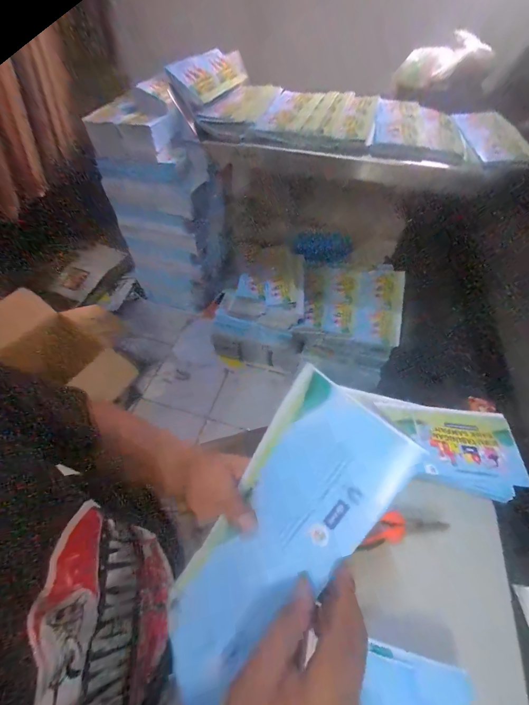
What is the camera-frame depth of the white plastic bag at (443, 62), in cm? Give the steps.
Opposite edges: (392, 78), (494, 51)
Physical size across the line of sight ~ 28.7 cm
Size in the image = sqrt((494 - 392)**2 + (78 - 51)**2) = 106 px
Focal length ~ 300 px
Distance = focal length * physical size / size in the image = 300 * 28.7 / 106 = 81.2 cm
